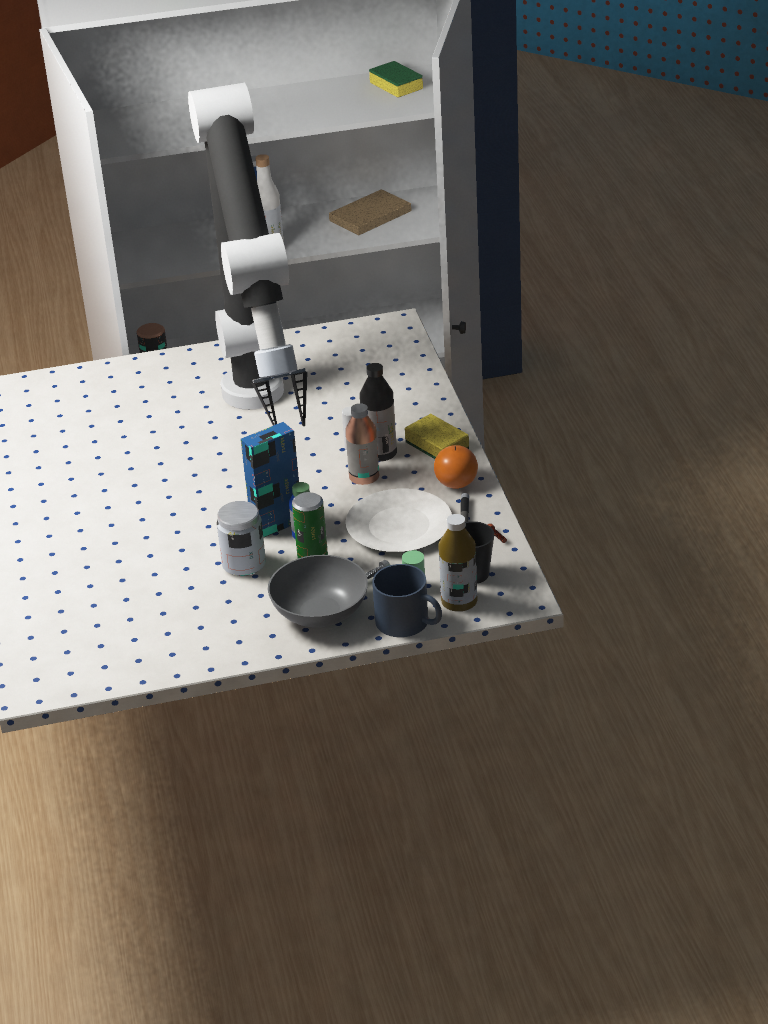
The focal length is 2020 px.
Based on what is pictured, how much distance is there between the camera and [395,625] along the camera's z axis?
130.62 inches

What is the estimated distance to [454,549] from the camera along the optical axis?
330.8 cm

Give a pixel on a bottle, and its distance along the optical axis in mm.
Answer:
(457, 566), 3322 mm

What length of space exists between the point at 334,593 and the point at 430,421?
1.653 feet

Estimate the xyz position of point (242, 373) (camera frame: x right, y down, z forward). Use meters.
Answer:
(-0.273, -0.267, 3.895)

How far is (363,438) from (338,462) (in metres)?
0.137

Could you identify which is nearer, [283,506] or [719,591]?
[283,506]

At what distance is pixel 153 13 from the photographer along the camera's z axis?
13.716 feet

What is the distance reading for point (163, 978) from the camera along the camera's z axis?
145.67 inches

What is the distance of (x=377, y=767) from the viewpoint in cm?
412.2

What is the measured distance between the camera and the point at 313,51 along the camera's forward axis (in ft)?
14.999

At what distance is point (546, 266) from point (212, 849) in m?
2.394

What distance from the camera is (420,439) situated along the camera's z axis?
375.1cm

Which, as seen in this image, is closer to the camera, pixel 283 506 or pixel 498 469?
pixel 283 506

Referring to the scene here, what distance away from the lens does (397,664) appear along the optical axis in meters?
4.381

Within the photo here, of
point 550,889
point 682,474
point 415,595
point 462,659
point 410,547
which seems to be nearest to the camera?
point 415,595

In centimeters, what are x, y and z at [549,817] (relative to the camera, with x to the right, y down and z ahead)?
(32.6, 60.1, 398.0)

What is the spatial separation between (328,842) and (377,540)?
736 millimetres

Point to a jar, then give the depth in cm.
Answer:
[241, 538], 343.5 cm
